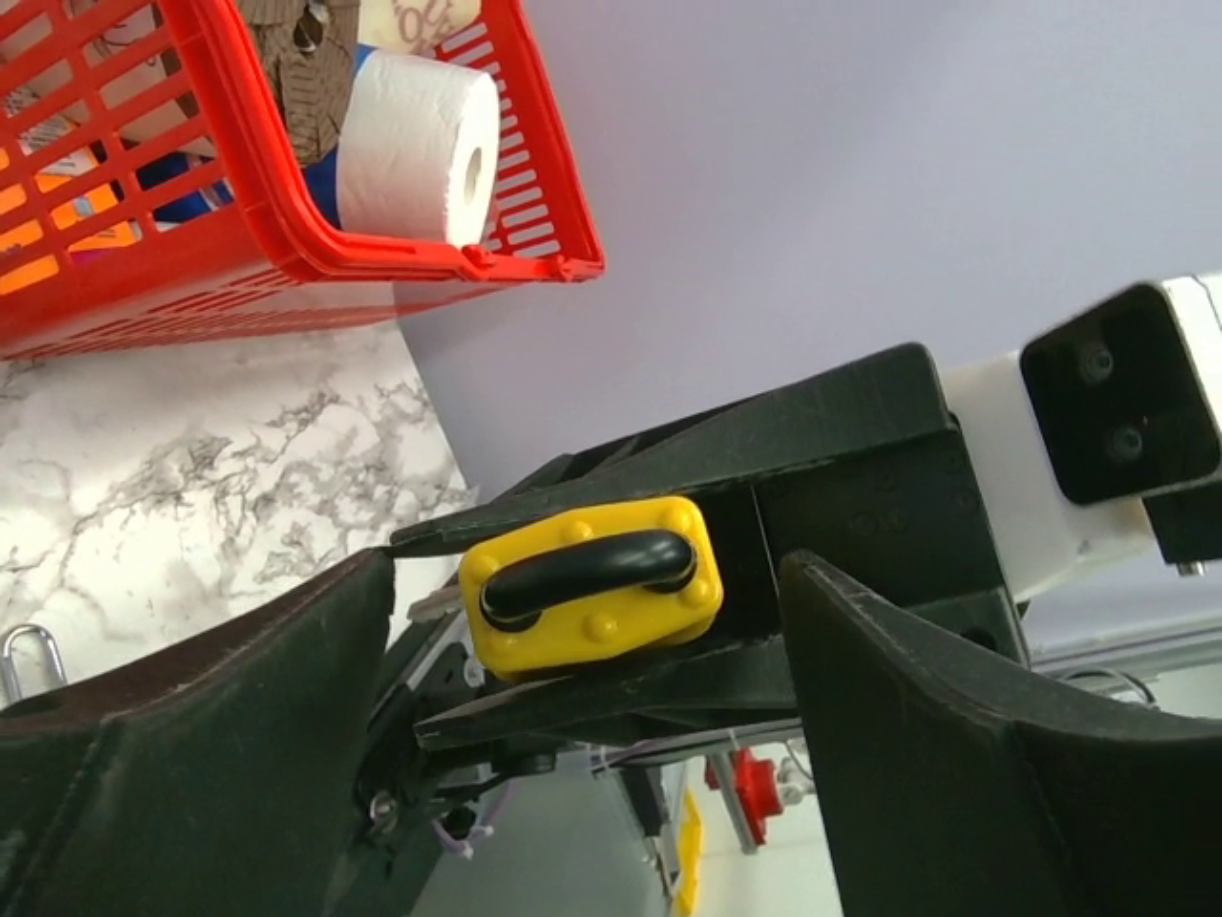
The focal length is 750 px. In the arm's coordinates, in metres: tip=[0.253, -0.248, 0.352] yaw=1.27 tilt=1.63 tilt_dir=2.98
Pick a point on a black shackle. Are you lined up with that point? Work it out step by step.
Black shackle: at (589, 575)
Going straight down, the gripper lands: left of the image
Error right in the image ≈ -0.020 m, ignoring height (the point only appears right of the landing spot because of the viewpoint)
Error up in the image ≈ -0.023 m
Image right, in the arm's axes = (cos(yaw), sin(yaw)) = (cos(1.27), sin(1.27)) = (0.296, 0.955)
Image up, in the arm's axes = (-sin(yaw), cos(yaw)) = (-0.955, 0.296)
Move = error right * image right + error up * image up = -0.020 * (0.296, 0.955) + (-0.023) * (-0.955, 0.296) = (0.016, -0.026) m
Goal = tip + move = (0.253, -0.248) + (0.016, -0.026) = (0.269, -0.274) m
Length of the move = sqrt(0.016^2 + (-0.026)^2) = 0.031 m
Lined up (within 0.02 m)? 0.031 >= 0.02, so no
